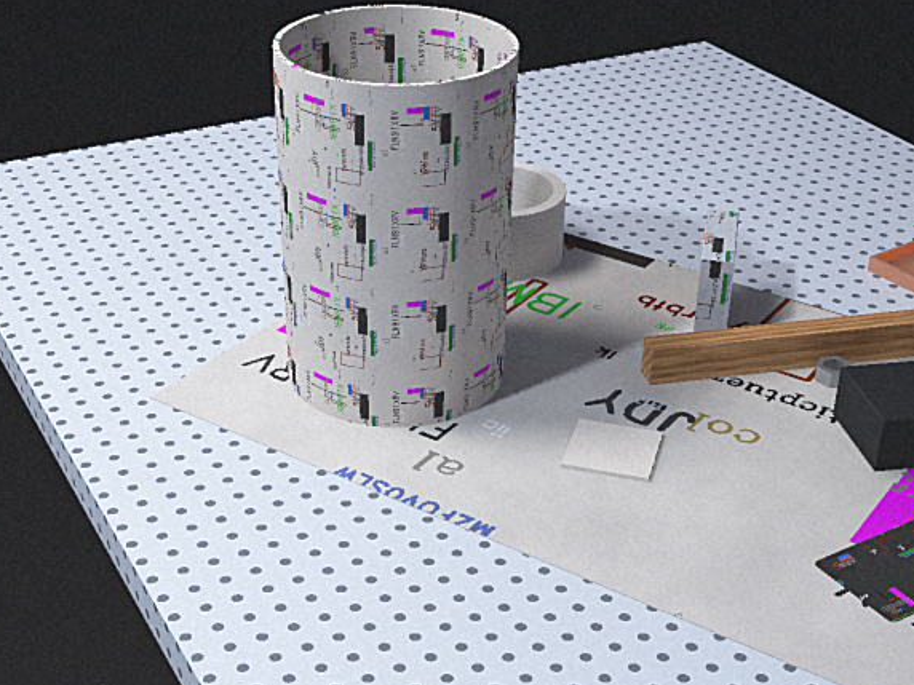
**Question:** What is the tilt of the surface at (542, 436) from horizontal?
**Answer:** 0 deg.

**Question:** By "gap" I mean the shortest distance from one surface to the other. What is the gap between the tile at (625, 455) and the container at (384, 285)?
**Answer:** 5.6 centimetres.

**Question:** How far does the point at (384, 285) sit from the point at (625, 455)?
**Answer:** 16.2 centimetres.

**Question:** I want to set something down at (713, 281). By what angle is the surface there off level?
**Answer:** 90 deg.

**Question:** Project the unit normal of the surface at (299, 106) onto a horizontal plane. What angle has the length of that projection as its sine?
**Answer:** 90 deg.

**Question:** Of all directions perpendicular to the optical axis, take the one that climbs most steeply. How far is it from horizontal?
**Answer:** 60 deg.

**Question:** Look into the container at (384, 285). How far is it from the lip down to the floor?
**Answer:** 20.0 centimetres.

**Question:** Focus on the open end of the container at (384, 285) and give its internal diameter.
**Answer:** 12.5 centimetres.

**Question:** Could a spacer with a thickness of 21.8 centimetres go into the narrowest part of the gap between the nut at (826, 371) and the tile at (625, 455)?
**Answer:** No.

